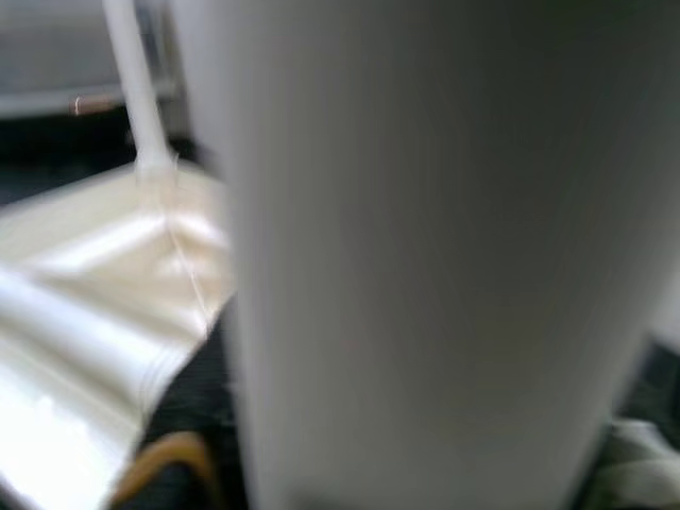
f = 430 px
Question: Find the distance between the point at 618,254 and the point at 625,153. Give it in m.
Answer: 0.012 m

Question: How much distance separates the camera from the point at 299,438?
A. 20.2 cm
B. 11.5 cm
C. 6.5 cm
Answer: C. 6.5 cm

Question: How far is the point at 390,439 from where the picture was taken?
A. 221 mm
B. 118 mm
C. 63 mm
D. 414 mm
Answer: C. 63 mm

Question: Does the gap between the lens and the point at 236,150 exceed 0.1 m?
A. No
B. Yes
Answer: A. No

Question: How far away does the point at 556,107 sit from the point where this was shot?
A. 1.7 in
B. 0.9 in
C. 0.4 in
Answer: A. 1.7 in

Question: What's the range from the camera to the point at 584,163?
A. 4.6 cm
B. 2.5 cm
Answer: A. 4.6 cm

